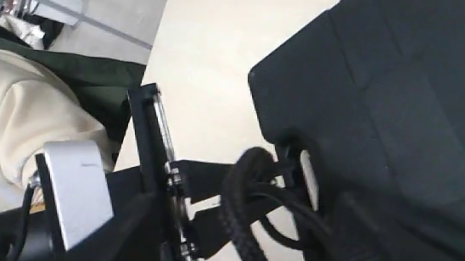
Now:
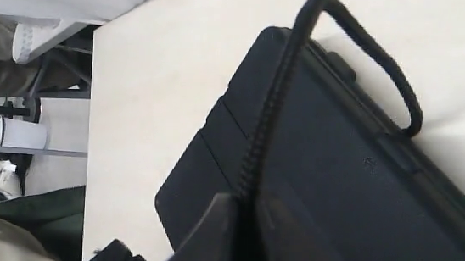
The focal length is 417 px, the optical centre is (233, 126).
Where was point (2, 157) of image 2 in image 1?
[34, 20]
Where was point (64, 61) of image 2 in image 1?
out of view
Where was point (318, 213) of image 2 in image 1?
[460, 111]
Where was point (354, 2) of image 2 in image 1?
out of view
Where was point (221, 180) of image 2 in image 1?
[341, 63]
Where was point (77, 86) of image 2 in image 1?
out of view
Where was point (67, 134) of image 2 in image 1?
[103, 16]
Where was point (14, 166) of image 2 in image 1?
[42, 33]
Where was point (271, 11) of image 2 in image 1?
out of view
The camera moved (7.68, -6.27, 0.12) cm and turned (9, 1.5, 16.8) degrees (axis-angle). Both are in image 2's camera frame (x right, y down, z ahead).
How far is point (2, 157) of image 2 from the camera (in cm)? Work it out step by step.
In image 1: (34, 20)
Lens distortion: small
With the camera's turn undone = (34, 20) rotated by (-9, -1.5, -16.8) degrees = (11, 149)
Disparity in x = 11 - 2 = 9 px, too small to triangulate
Estimated depth ≈ 392.7 cm
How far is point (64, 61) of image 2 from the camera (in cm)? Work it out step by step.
In image 1: out of view, so can't triangulate
Estimated depth ≈ 140.3 cm
